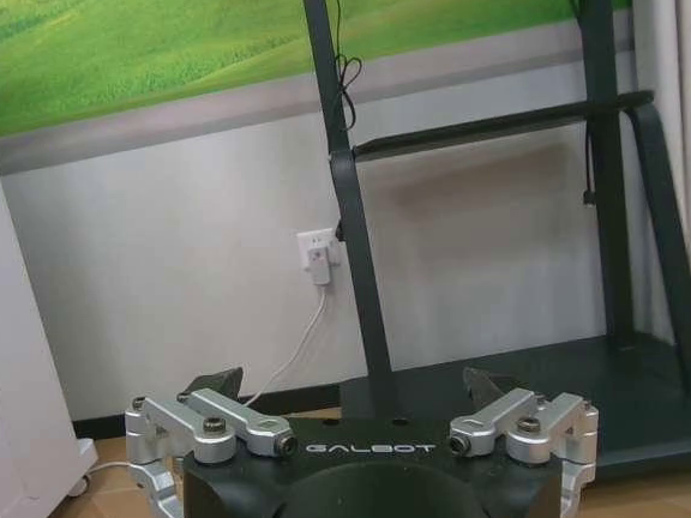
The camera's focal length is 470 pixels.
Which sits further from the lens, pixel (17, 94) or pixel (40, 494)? Of pixel (40, 494) and pixel (17, 94), the camera is farther from pixel (17, 94).
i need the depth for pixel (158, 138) From where the picture was taken, pixel (158, 138) is about 104.8 cm away.
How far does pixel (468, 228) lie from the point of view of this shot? In camera coordinates, pixel (468, 228) has a depth of 107.5 cm.
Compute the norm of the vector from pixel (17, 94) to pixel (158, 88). The straight-line distance between pixel (17, 94) and pixel (158, 88) is 32.6 cm.
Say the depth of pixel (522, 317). The camera is separated from pixel (522, 317) by 110.9 cm.
